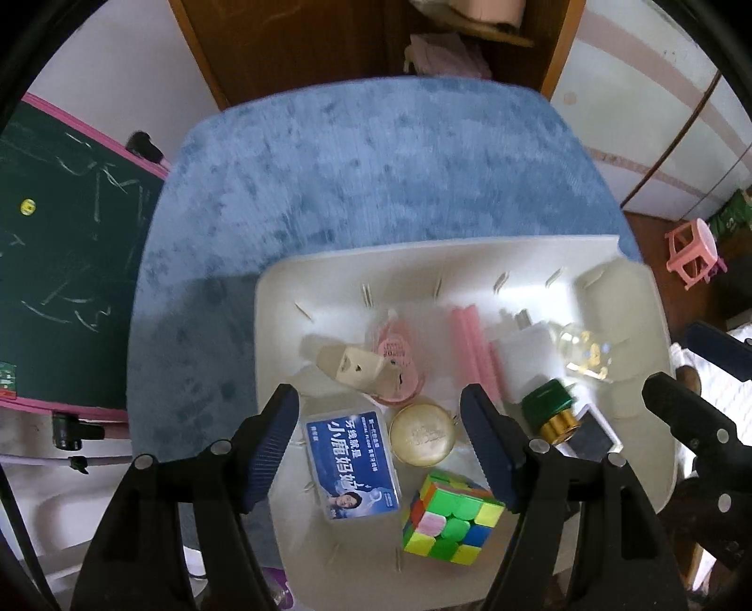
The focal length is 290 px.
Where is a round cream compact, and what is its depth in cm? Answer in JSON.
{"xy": [423, 434], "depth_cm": 20.5}
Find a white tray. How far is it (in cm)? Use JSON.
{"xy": [263, 329], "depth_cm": 17.0}
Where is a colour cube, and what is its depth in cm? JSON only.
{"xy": [450, 517], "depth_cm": 15.4}
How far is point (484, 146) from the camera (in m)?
0.307
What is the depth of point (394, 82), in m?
0.360
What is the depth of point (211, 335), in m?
0.252
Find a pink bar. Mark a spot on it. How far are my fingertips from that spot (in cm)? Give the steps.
Where the fingertips would meet: pixel (376, 389), depth: about 13.1 cm
Pink bar: pixel (470, 348), depth: about 22.2 cm
Ahead = object depth - fingertip depth = 22.2 - 13.1 = 9.1 cm
Right of the fingertips: about 7.4 cm
Down from the fingertips: about -0.8 cm
Total distance = sqrt(ahead^2 + right^2 + down^2) = sqrt(9.1^2 + 7.4^2 + (-0.8)^2) = 11.8 cm
